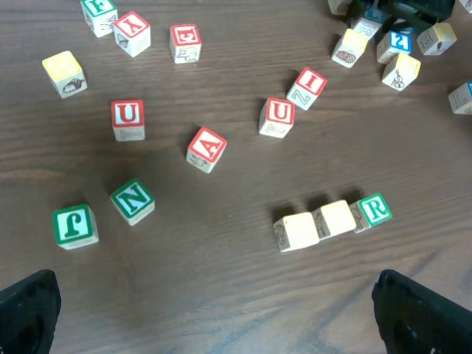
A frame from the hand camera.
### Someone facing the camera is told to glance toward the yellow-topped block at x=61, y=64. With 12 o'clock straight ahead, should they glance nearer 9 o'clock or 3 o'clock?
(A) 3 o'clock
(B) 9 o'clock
A

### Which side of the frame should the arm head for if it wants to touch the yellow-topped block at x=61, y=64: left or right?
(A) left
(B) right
A

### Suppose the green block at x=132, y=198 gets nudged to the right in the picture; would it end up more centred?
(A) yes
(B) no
A

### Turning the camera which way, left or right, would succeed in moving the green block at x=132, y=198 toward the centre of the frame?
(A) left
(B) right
A

